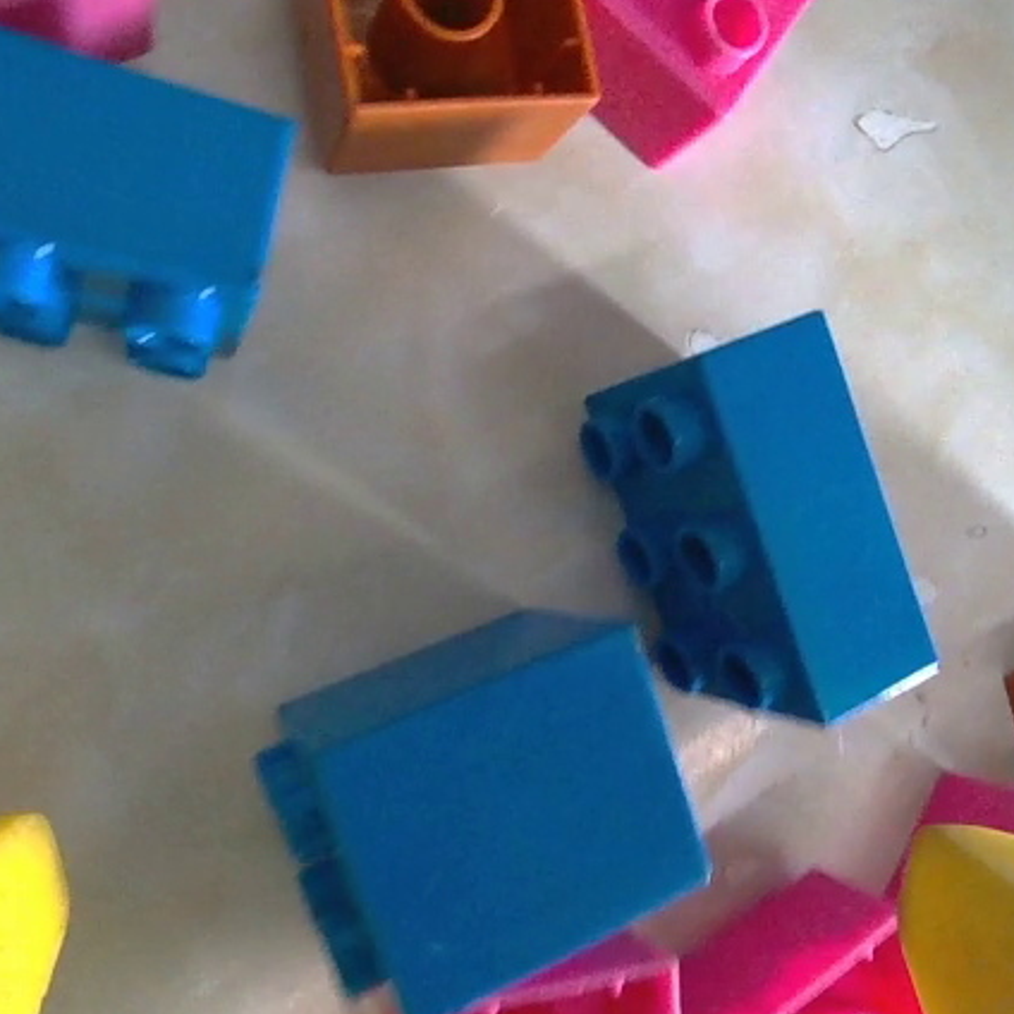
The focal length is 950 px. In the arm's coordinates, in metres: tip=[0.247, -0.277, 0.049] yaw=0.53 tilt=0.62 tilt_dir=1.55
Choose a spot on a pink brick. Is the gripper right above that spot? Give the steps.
Pink brick: at (802, 1003)
Going straight down, the gripper lands at: (467, 858)
Error right in the picture ≈ 0.048 m
Error up in the picture ≈ -0.025 m
Picture right, in the arm's axes = (cos(yaw), sin(yaw)) = (cos(0.53), sin(0.53)) = (0.863, 0.506)
Picture up, in the arm's axes = (-sin(yaw), cos(yaw)) = (-0.506, 0.863)
Move = error right × picture right + error up × picture up = 0.048 × (0.863, 0.506) + (-0.025) × (-0.506, 0.863) = (0.054, 0.003) m
Goal = tip + move = (0.247, -0.277) + (0.054, 0.003) = (0.301, -0.274) m
Length of the move = √(0.054² + 0.003²) = 0.054 m
Lined up (within 0.02 m)? 0.054 ≥ 0.02, so no
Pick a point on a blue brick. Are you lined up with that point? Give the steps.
Blue brick: at (759, 541)
Going straight down, the gripper lands at: (467, 858)
Error right in the picture ≈ 0.036 m
Error up in the picture ≈ 0.033 m
Picture right, in the arm's axes = (cos(yaw), sin(yaw)) = (cos(0.53), sin(0.53)) = (0.863, 0.506)
Picture up, in the arm's axes = (-sin(yaw), cos(yaw)) = (-0.506, 0.863)
Move = error right × picture right + error up × picture up = 0.036 × (0.863, 0.506) + 0.033 × (-0.506, 0.863) = (0.014, 0.047) m
Goal = tip + move = (0.247, -0.277) + (0.014, 0.047) = (0.261, -0.230) m
Length of the move = √(0.014² + 0.047²) = 0.049 m
Lined up (within 0.02 m)? 0.049 ≥ 0.02, so no
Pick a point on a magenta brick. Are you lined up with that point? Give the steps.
Magenta brick: at (960, 799)
Going straight down, the gripper lands at: (467, 858)
Error right in the picture ≈ 0.093 m
Error up in the picture ≈ -0.006 m (measured parallel to the ground, though from here the point appears above the landing spot)
Picture right, in the arm's axes = (cos(yaw), sin(yaw)) = (cos(0.53), sin(0.53)) = (0.863, 0.506)
Picture up, in the arm's axes = (-sin(yaw), cos(yaw)) = (-0.506, 0.863)
Move = error right × picture right + error up × picture up = 0.093 × (0.863, 0.506) + (-0.006) × (-0.506, 0.863) = (0.083, 0.042) m
Goal = tip + move = (0.247, -0.277) + (0.083, 0.042) = (0.330, -0.235) m
Length of the move = √(0.083² + 0.042²) = 0.093 m
Lined up (within 0.02 m)? 0.093 ≥ 0.02, so no
